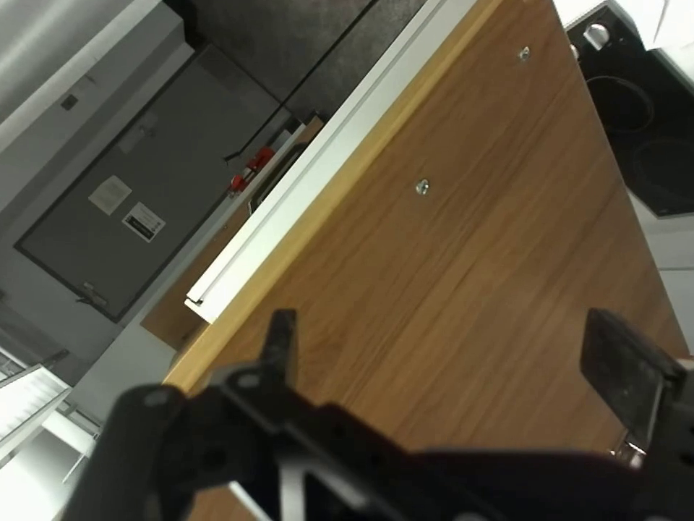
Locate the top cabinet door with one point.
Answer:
[476,239]

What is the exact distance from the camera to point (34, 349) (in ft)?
13.288

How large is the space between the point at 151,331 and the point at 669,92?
3727mm

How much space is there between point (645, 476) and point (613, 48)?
1.070 meters

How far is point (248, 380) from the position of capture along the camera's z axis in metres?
0.114

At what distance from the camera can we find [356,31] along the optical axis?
329.8cm

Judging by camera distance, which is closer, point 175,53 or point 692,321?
point 692,321

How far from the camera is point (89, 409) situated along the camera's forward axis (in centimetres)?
381.5

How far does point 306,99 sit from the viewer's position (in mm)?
4597

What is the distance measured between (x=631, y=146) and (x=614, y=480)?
122.4 cm

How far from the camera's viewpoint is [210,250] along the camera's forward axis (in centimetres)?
424.3

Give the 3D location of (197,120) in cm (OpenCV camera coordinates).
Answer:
(-132.5, -124.1, 466.5)

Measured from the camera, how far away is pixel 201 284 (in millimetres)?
1726

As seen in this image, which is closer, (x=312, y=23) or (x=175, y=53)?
(x=312, y=23)

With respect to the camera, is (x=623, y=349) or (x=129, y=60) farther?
(x=129, y=60)

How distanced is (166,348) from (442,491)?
4175 mm

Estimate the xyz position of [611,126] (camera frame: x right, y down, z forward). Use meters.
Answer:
(0.555, -0.280, 1.128)

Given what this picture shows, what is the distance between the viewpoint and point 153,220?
4518 millimetres
